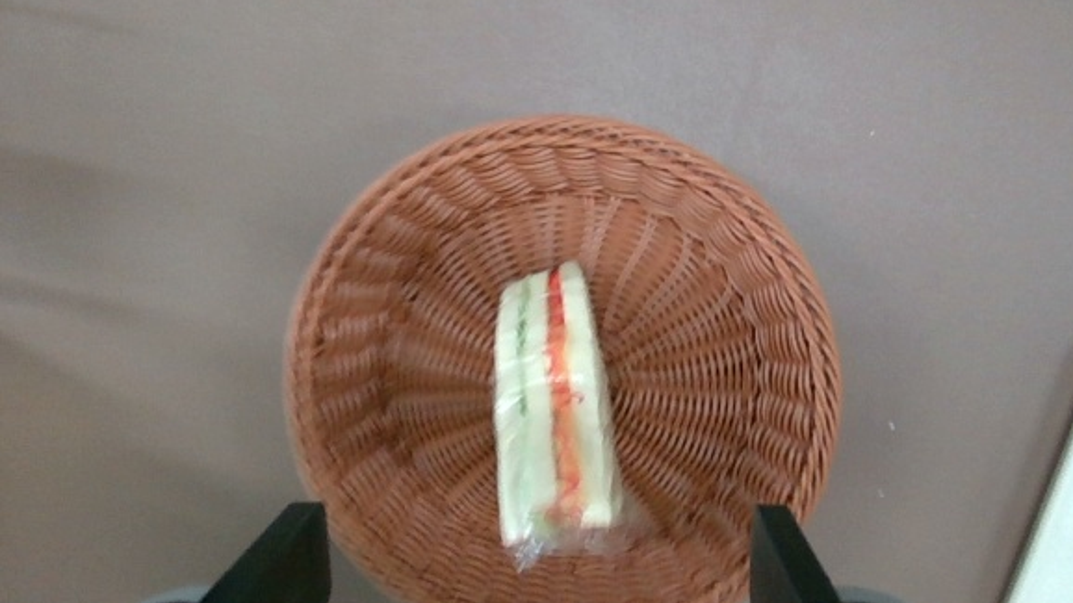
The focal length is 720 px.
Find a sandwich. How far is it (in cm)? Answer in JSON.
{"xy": [554, 410], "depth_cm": 33.5}
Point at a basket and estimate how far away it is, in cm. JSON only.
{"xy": [743, 275], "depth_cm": 39.2}
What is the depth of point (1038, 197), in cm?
40.1
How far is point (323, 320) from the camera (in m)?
0.383
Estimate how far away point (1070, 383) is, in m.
0.416
